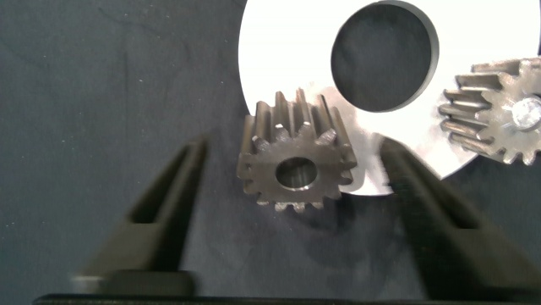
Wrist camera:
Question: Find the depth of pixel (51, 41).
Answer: 14.0 centimetres.

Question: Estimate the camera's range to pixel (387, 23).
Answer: 13.0 centimetres.

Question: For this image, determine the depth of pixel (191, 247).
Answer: 16.8 centimetres.

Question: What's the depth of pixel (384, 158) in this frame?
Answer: 11.9 centimetres.

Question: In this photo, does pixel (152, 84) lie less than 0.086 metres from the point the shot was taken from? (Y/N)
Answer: N.

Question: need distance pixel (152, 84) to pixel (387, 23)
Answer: 12.1 centimetres.

